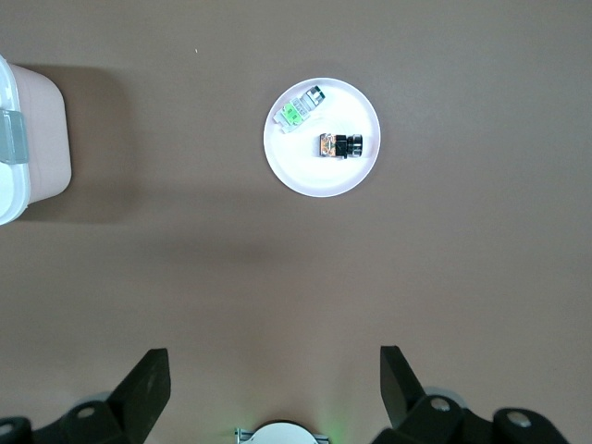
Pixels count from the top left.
how far the green component seen at (290, 113) from gripper fingers
Measure in millimetres. Number only. 445
